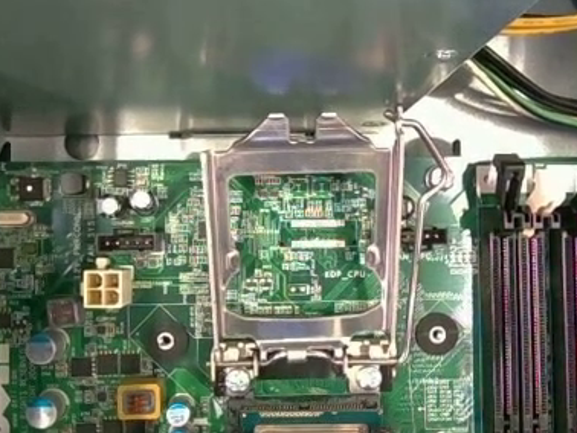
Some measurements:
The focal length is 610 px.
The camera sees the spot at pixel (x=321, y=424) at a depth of 0.158 m.
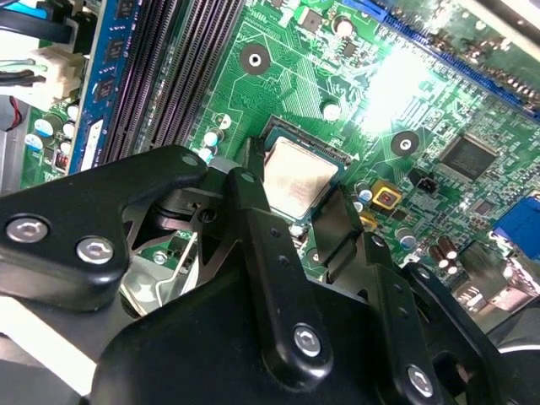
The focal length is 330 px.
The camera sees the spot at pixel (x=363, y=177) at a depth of 0.159 m.
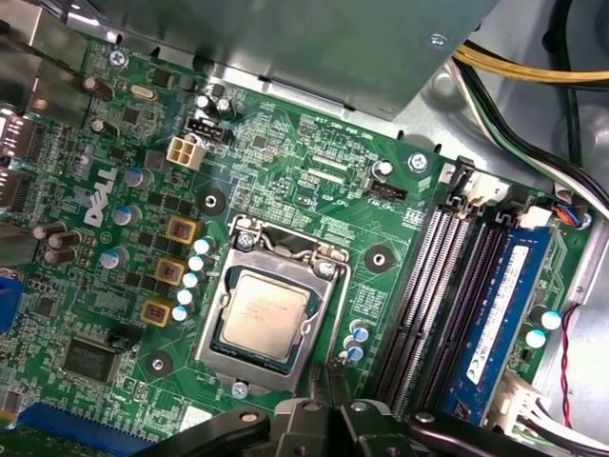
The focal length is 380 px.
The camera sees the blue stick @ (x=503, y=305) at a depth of 0.137 m.
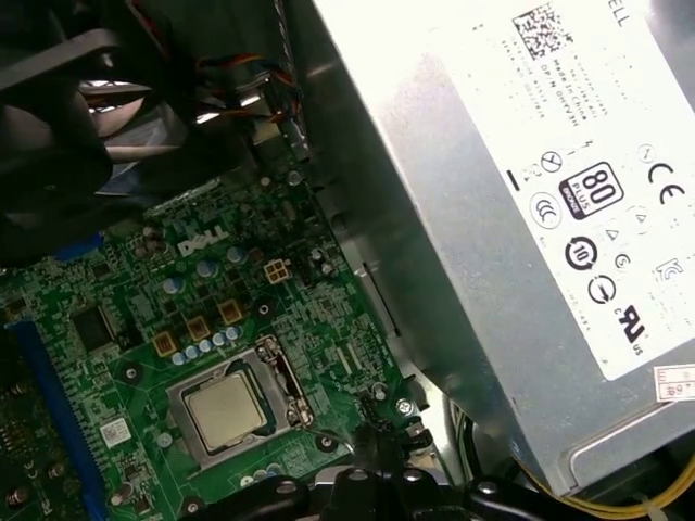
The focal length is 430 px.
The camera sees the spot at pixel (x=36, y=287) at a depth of 0.219 m.
